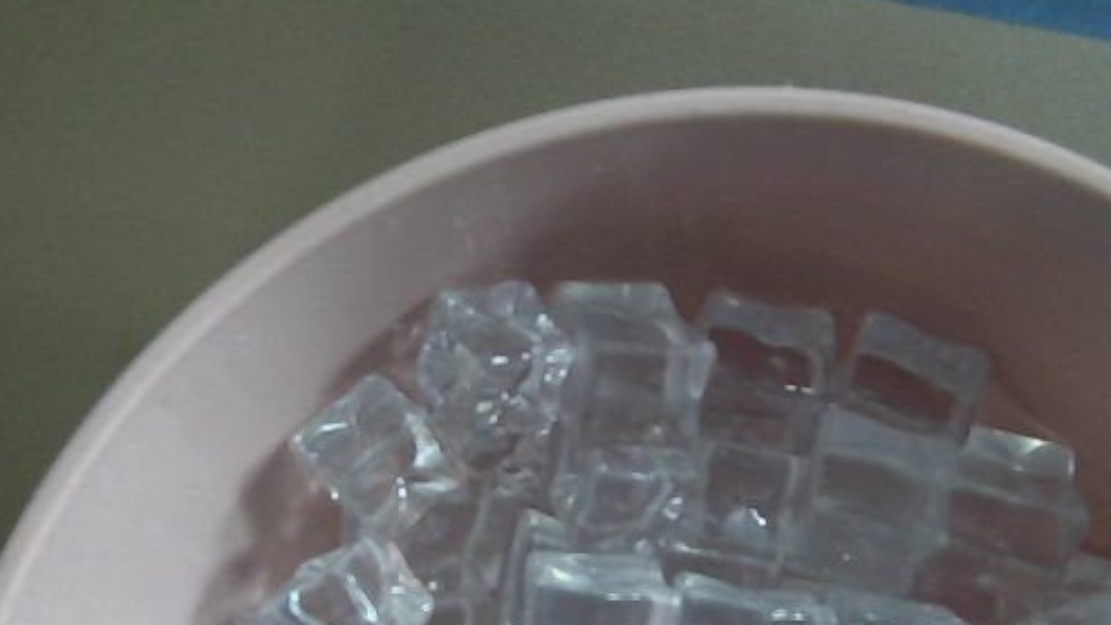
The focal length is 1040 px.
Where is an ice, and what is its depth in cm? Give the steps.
Position in the image: (769, 377)
Endpoints: (745, 445), (772, 304)
Size in the image = √((772 − 745)² + (445 − 304)²) = 144 px
Real size ≈ 2.5 cm
Distance from the camera = focal length × real size ÷ size in the image = 1040 × 2.5 ÷ 144 = 18.1 cm
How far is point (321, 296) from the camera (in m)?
0.138
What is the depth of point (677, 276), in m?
0.177
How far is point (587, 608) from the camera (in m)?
0.166
